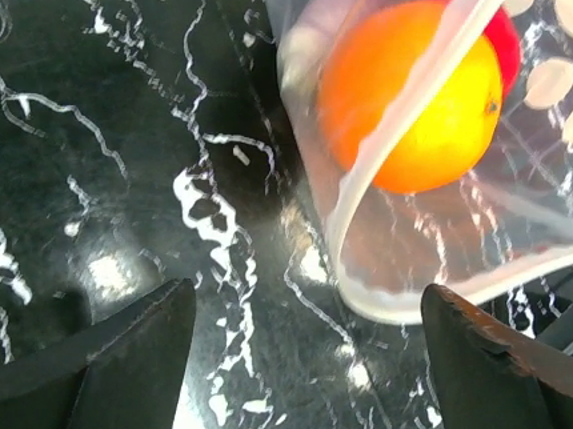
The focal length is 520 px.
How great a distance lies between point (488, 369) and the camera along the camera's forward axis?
0.311 ft

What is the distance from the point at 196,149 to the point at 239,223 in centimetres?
4.3

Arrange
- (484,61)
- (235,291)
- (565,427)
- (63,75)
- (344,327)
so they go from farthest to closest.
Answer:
(344,327), (235,291), (63,75), (484,61), (565,427)

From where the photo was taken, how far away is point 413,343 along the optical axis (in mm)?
316

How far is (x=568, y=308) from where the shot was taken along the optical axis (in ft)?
1.28

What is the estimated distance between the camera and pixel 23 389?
73 millimetres

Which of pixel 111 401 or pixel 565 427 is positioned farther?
pixel 111 401

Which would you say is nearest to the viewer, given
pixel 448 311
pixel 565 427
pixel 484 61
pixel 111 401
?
pixel 565 427

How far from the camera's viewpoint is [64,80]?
24.2cm

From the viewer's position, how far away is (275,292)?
27.7 cm

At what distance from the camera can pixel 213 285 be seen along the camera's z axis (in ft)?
0.86

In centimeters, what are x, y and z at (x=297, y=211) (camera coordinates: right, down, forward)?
(0.7, -0.2, 28.9)

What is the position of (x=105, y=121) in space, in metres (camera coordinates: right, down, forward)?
(-0.084, -0.043, 0.248)

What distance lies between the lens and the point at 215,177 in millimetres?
270

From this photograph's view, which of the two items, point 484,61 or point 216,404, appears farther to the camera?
point 216,404

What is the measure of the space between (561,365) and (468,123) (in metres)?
0.12

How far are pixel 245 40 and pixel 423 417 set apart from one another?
24.7 centimetres

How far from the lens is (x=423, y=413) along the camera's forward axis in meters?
0.31

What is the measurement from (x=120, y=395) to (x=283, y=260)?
7.47 inches

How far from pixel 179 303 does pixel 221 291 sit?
13.1cm

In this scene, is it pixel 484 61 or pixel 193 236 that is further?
pixel 193 236

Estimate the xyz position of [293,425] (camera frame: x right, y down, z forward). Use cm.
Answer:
(0.4, 11.3, 27.3)

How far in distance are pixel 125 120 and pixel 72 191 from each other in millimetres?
42
